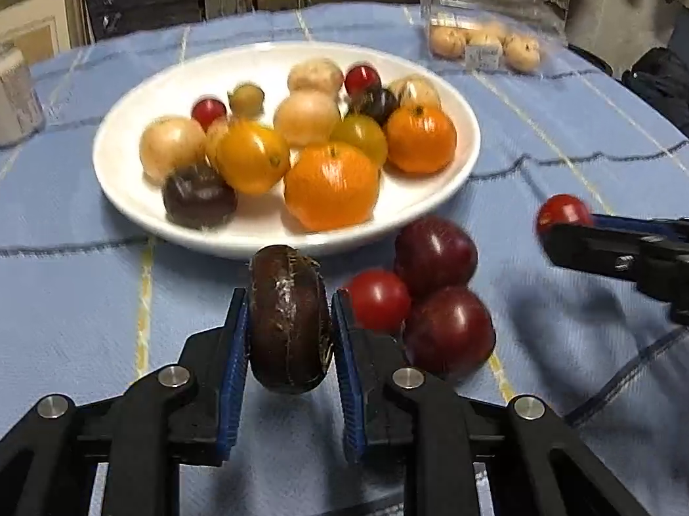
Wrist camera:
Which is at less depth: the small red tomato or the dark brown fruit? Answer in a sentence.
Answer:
The dark brown fruit is closer to the camera.
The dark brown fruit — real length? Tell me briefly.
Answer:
Looks like 0.042 m.
